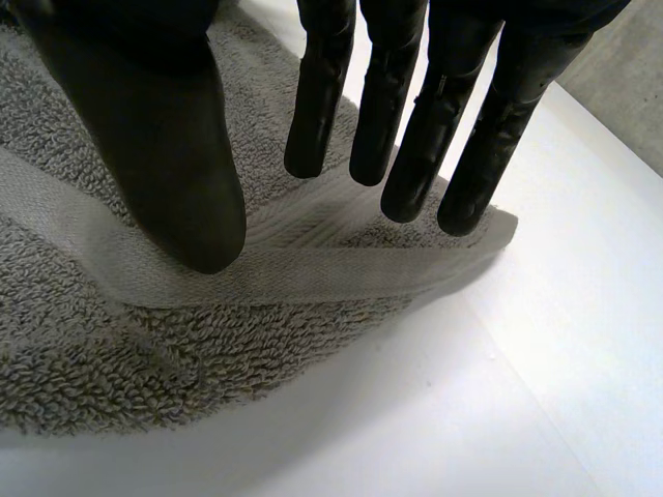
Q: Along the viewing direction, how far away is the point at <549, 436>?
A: 7.4 inches.
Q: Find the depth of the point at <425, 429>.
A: 6.5 inches.
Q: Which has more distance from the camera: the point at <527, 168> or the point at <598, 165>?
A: The point at <598, 165>.
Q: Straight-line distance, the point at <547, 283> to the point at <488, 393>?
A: 4.1 inches.
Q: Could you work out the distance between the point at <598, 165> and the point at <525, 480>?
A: 16.8 inches.
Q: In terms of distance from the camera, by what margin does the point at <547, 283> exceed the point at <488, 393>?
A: 2.7 inches.
